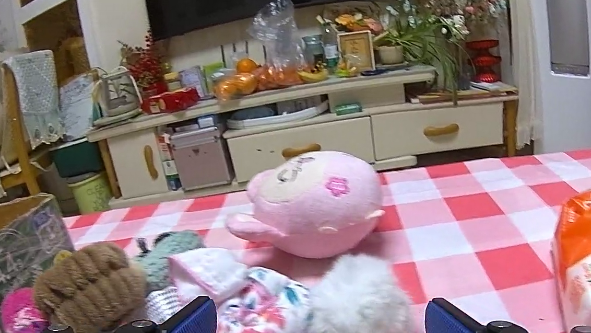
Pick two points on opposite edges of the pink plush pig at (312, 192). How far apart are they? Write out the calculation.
Actual span: about 9.0 cm
Opposite edges: (293, 254), (326, 151)
Span in the image = sqrt((326 - 293)^2 + (254 - 151)^2) = 108 px
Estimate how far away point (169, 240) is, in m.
0.290
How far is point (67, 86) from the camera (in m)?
1.472
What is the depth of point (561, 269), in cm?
22.0
